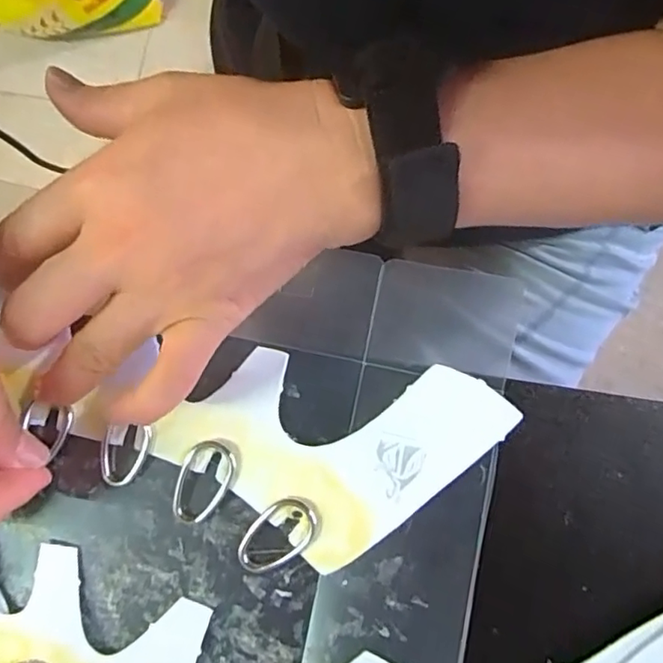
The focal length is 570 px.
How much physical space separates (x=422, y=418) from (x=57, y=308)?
0.13 metres

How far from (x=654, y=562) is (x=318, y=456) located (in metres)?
0.13

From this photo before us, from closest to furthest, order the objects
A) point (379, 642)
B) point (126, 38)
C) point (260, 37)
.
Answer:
point (379, 642), point (260, 37), point (126, 38)

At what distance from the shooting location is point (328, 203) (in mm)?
177

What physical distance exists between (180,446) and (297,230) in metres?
0.10

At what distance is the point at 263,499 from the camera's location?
218mm

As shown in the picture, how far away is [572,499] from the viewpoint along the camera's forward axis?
0.22 m

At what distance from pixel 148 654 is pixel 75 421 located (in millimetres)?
92

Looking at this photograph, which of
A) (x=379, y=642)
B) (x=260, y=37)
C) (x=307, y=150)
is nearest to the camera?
(x=307, y=150)

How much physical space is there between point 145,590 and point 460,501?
0.12 m

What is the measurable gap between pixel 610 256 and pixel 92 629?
1.123 ft

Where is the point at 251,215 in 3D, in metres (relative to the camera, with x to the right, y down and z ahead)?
(-0.024, -0.036, 0.177)

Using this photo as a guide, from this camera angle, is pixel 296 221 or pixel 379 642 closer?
pixel 296 221

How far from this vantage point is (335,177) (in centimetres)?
17.4

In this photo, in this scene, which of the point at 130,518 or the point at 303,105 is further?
the point at 130,518

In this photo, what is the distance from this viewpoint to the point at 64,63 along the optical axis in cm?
112.2

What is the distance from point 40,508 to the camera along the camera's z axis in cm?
22.3

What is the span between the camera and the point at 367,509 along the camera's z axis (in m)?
0.21

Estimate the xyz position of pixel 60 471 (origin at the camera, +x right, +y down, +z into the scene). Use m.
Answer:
(-0.106, 0.055, 0.226)

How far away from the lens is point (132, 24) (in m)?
1.06

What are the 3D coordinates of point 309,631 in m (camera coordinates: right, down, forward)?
(-0.008, 0.112, 0.215)

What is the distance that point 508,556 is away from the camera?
215 millimetres

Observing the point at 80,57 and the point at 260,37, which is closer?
the point at 260,37
